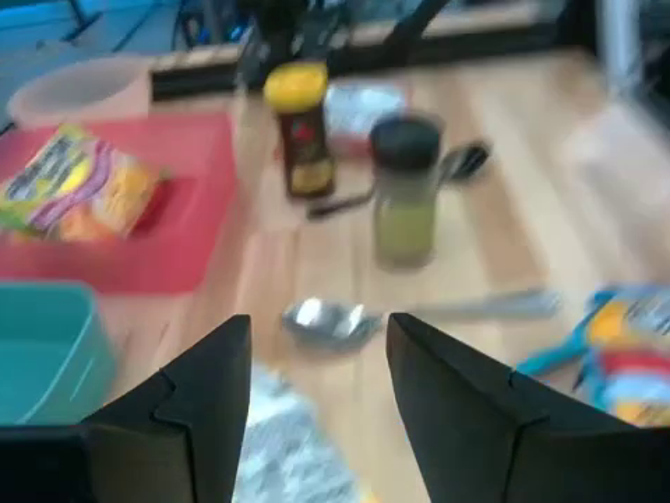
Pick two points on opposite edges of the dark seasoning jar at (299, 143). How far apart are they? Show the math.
True size ≈ 11.2 cm
Endpoints: (294, 63), (304, 198)
Apparent size = √((304 − 294)² + (198 − 63)²) = 135 px
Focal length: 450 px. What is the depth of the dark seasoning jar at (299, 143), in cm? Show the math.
Distance from the camera = focal length × true size / apparent size = 450 × 11.2 / 135 = 37.3 cm
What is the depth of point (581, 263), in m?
0.317
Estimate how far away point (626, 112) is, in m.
0.444
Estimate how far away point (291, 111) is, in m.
0.347
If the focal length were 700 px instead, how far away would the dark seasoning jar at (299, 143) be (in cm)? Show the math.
Distance from the camera = focal length × true size / apparent size = 700 × 11.2 / 135 = 58.1 cm
